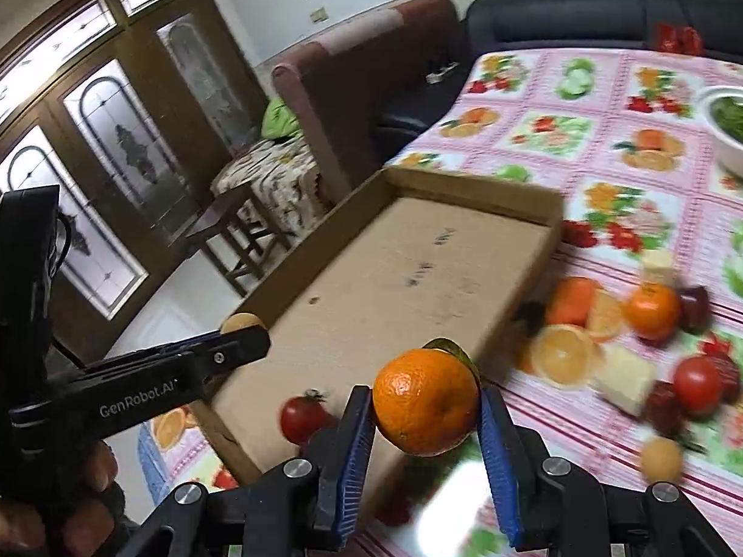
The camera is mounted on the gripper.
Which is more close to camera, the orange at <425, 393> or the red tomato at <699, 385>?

orange

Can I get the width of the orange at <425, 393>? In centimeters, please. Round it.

3

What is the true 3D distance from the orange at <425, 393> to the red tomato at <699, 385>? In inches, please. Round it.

6

